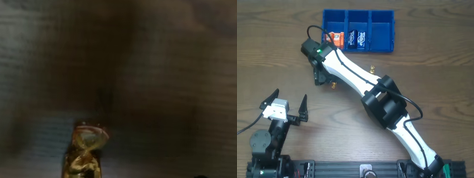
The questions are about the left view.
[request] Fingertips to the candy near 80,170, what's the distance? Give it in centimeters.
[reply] About 0.9 centimeters
